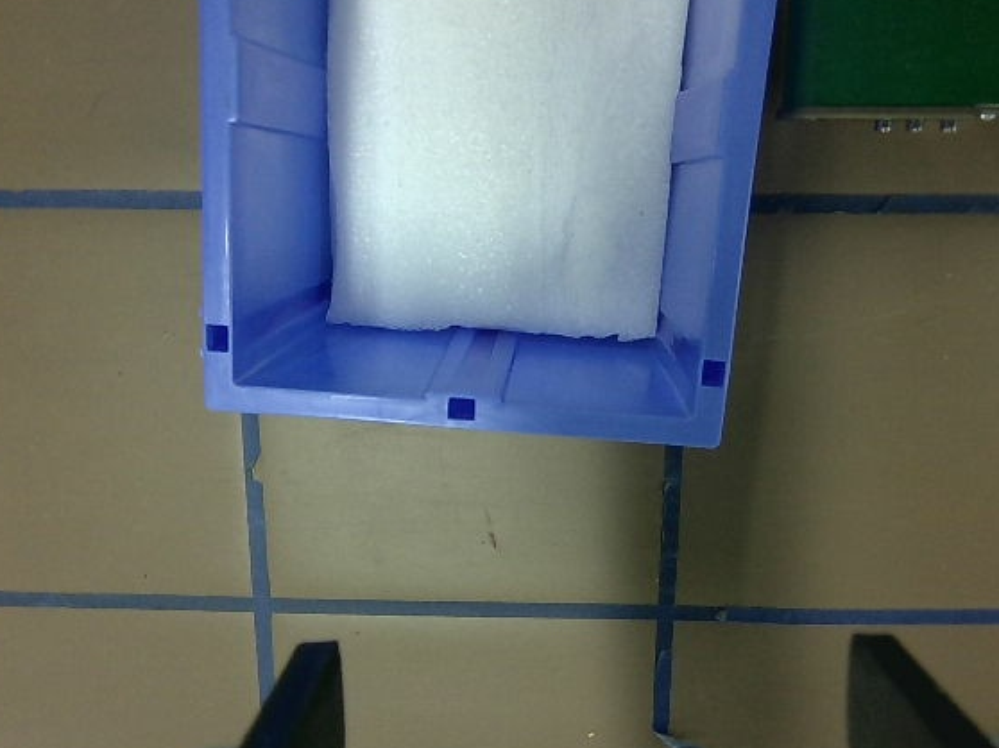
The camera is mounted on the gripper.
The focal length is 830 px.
measured fingertip distance to the foam at (505,63) (m)	0.297
